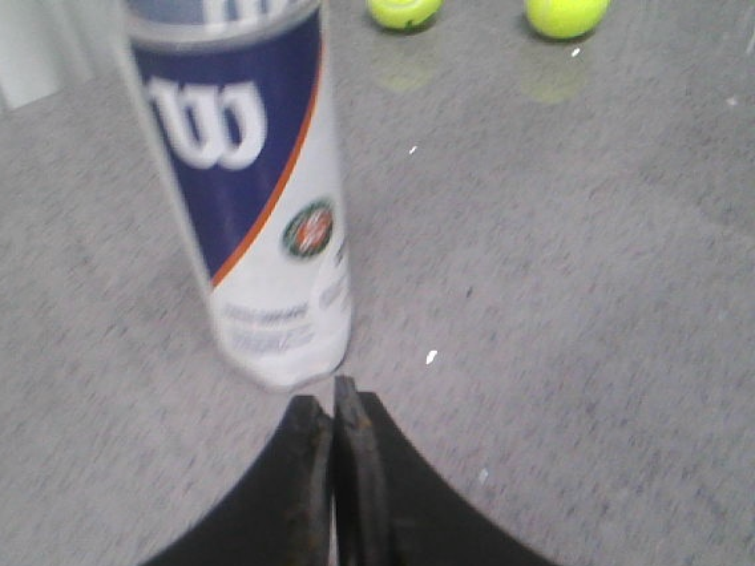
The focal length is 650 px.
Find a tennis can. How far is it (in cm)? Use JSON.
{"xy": [227, 76], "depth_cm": 20.0}
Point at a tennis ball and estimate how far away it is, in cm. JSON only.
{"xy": [566, 23], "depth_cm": 54.1}
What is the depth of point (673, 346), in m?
0.350
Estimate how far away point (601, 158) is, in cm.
45.6
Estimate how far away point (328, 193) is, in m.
0.256
